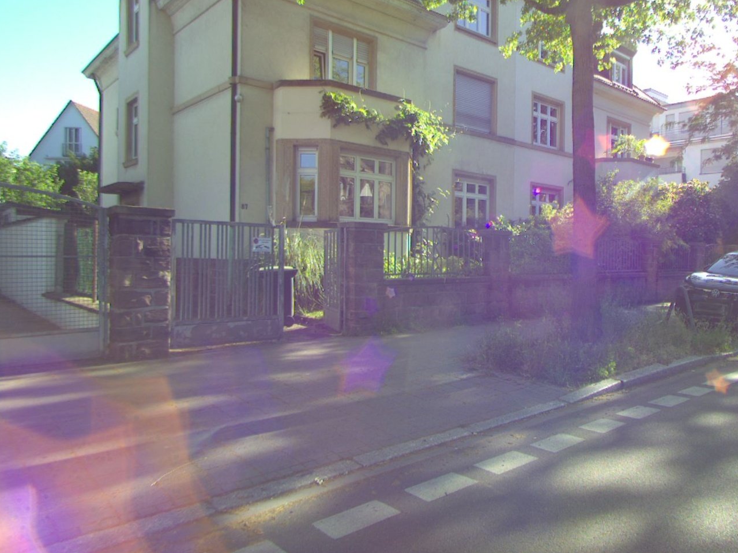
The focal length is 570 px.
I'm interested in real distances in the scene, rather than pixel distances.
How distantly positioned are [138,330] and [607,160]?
19.9 meters

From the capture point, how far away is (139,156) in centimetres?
1695

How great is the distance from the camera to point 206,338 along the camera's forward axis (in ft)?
26.5

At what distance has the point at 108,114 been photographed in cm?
2229

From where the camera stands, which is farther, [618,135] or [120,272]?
[618,135]

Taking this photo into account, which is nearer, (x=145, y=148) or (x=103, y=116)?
(x=145, y=148)

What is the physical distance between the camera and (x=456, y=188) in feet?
58.8

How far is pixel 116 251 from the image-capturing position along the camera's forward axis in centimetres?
728

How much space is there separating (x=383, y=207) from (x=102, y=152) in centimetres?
1272

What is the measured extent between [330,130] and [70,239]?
19.0 feet

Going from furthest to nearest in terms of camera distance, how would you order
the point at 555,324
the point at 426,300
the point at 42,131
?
the point at 42,131 > the point at 426,300 > the point at 555,324

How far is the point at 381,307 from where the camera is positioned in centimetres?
963

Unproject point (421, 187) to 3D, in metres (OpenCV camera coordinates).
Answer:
(1.55, -2.49, 16.50)

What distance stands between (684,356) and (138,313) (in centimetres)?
727

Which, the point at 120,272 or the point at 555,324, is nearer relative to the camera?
the point at 120,272

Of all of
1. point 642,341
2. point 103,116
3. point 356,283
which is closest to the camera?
point 642,341

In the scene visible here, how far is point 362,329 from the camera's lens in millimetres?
9339

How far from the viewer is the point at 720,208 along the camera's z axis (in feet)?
71.4

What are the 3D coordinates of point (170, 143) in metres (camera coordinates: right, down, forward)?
(-5.55, -3.65, 16.80)

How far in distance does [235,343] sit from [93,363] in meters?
1.86

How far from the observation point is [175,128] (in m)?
16.6

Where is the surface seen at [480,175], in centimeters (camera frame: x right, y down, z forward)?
(367, -320, 1837)

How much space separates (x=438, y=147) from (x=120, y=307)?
11.7 meters
